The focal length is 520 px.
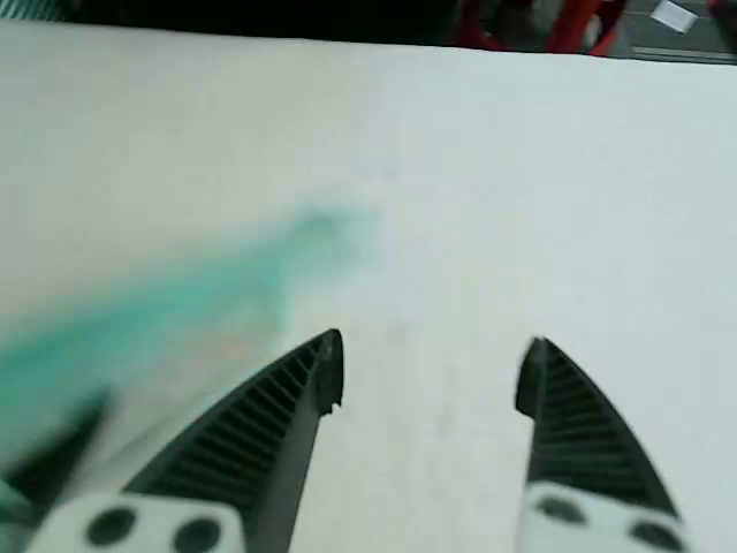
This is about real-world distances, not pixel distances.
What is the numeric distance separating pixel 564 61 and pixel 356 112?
16.5 centimetres

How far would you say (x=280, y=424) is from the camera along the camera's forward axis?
0.101 meters

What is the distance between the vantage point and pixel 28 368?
308 millimetres

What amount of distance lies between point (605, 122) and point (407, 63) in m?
0.152

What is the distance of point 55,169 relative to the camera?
353 mm

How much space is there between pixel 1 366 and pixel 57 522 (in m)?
0.296

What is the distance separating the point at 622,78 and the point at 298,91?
0.798 ft

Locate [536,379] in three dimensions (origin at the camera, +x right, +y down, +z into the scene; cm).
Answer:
(3.5, 2.3, 11.6)

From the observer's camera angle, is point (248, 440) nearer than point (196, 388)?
Yes

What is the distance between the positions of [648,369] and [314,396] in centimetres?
27.6

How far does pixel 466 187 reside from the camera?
359 mm

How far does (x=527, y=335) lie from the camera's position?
1.071 ft

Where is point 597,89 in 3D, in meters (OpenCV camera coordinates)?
(0.162, -0.140, 0.390)

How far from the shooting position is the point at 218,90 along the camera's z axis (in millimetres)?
378

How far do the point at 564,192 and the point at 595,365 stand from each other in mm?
120

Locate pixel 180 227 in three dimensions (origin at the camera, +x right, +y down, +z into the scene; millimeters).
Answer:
(-132, -32, 342)

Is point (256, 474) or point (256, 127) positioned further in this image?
point (256, 127)

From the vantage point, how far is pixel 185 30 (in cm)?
43.4

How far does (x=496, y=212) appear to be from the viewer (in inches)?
13.92

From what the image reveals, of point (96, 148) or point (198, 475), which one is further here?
point (96, 148)

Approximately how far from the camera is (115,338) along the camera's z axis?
31.6 centimetres
